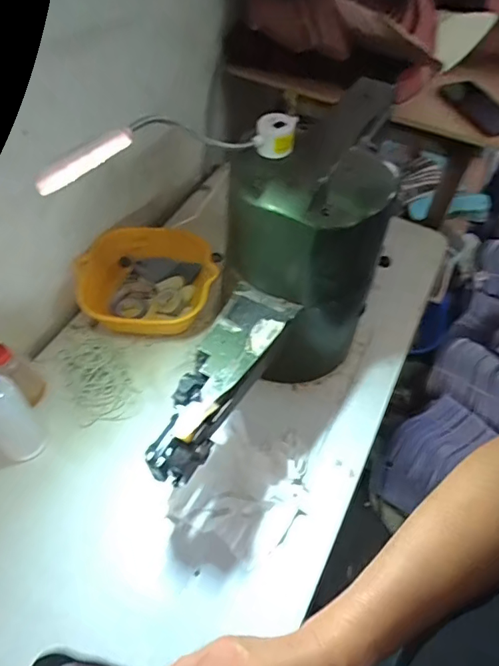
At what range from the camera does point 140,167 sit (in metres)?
0.93

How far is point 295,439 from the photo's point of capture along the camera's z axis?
675 millimetres

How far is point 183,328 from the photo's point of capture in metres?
0.72

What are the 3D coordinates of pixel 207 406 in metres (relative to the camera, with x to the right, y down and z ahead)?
(-0.046, 0.079, 0.502)

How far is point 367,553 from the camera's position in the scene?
127.6cm

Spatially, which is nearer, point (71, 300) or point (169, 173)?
point (71, 300)

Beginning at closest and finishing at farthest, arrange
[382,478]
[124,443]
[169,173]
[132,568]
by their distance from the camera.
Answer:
[132,568], [124,443], [169,173], [382,478]

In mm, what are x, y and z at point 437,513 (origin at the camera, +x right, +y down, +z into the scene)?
(145, 140, 360)

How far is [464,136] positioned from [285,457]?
2.183ft

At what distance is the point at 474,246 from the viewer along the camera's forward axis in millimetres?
1565

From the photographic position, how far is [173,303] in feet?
2.61

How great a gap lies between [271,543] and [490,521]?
32.3cm

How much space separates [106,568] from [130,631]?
0.252ft

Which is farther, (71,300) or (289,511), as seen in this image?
(71,300)

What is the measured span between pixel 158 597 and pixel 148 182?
75.6 cm

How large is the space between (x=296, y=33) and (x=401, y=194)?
2.012ft

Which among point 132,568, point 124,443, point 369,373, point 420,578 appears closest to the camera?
point 420,578

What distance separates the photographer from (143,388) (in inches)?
28.23

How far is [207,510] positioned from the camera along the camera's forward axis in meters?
0.61

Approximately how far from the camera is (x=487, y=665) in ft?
1.00

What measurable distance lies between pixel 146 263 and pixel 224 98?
439 mm

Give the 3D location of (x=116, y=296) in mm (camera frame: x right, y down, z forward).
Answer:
(-229, -64, 799)

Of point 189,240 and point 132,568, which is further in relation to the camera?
point 189,240
